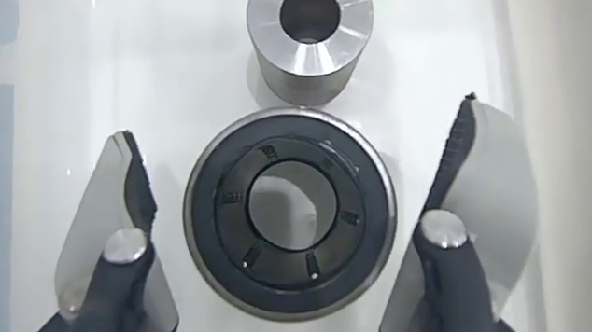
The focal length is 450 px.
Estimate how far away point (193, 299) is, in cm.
17.1
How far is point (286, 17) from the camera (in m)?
0.13
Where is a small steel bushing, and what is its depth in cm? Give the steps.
Location: (308, 29)
Edges: (249, 0), (359, 55)
Span in pixels = √((359 - 249)² + (55 - 0)²) = 123 px
Actual span ≈ 3.7 cm
Depth = focal length × actual span / span in pixels = 450 × 3.7 / 123 = 13.5 cm
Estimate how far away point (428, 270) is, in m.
0.08
